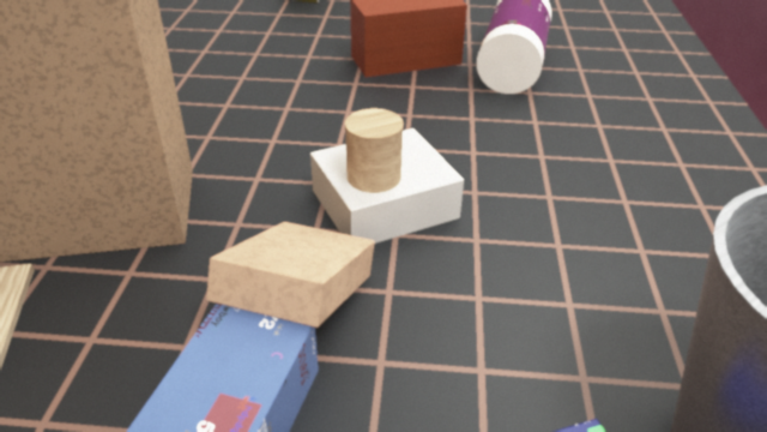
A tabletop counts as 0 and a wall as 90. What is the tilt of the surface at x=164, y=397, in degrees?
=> 0 degrees
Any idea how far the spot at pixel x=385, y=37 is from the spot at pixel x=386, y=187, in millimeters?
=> 183 millimetres
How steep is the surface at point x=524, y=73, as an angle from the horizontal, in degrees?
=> 90 degrees
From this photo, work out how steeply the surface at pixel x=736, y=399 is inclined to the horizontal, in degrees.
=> 82 degrees
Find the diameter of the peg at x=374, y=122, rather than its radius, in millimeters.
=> 28 millimetres
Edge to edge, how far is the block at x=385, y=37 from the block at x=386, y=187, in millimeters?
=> 120 millimetres
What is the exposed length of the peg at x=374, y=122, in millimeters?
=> 32 millimetres
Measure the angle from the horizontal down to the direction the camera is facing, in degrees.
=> 38 degrees
